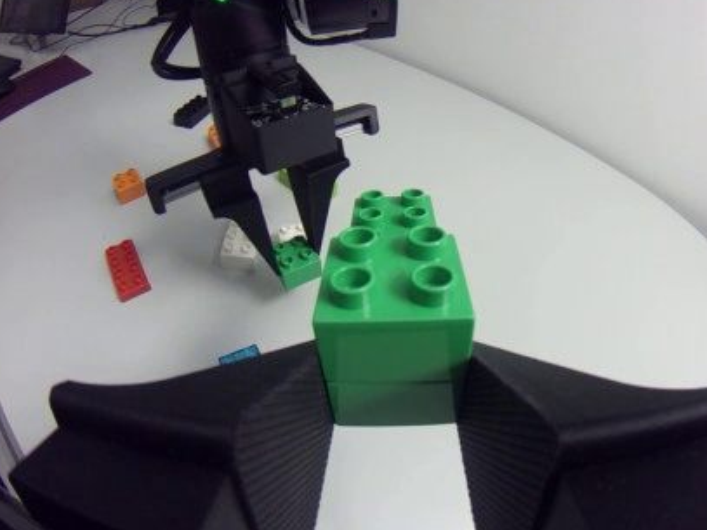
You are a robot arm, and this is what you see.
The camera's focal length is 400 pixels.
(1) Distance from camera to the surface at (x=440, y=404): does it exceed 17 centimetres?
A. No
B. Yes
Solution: A.
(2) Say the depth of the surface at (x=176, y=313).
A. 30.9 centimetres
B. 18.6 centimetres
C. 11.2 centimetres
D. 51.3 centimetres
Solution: A.
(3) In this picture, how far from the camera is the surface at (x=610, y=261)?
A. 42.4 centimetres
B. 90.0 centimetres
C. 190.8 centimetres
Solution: A.
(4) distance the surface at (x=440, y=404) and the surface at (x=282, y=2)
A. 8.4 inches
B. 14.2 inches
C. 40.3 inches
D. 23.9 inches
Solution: A.
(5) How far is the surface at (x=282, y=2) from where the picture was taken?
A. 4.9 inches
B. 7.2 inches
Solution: B.
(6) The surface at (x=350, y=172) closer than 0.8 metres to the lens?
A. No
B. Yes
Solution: B.
